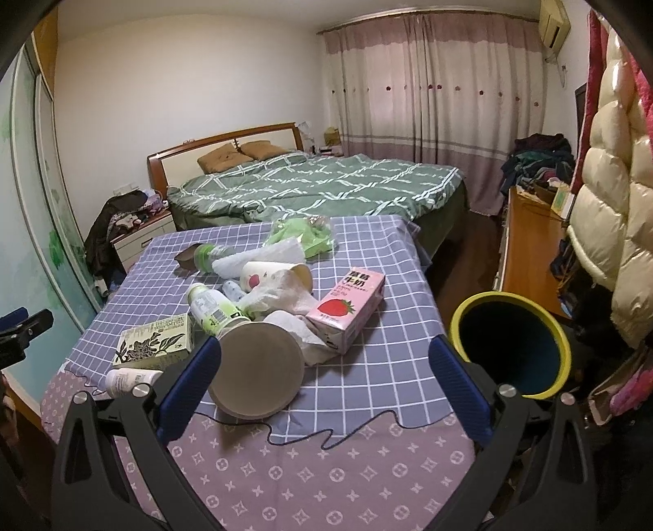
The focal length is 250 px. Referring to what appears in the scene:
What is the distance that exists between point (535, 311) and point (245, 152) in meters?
2.695

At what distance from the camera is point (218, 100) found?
6.778 feet

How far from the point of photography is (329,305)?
278mm

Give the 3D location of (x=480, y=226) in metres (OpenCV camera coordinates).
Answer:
(1.640, -0.433, 2.243)

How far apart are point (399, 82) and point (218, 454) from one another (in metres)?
3.389

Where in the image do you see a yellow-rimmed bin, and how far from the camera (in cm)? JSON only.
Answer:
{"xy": [509, 346], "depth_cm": 38.5}

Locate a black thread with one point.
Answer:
[311,437]

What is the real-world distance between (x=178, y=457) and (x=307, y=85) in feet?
12.387

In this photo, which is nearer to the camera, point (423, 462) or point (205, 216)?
point (423, 462)

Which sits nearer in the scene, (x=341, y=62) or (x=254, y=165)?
(x=254, y=165)

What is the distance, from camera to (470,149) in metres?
2.211

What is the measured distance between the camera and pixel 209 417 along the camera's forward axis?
20.3cm

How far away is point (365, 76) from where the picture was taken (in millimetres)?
2520

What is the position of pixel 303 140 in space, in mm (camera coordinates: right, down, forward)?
(-271, -1723, 3081)

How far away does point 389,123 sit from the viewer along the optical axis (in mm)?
2697

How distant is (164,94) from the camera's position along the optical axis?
161.0 centimetres

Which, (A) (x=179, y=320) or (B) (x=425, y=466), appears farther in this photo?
(A) (x=179, y=320)

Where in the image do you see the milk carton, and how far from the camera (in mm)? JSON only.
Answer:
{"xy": [347, 306], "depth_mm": 277}

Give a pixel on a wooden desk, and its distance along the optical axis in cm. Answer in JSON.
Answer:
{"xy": [526, 254], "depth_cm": 70.6}

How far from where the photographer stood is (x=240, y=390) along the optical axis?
7.57 inches

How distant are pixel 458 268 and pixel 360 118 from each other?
2377mm
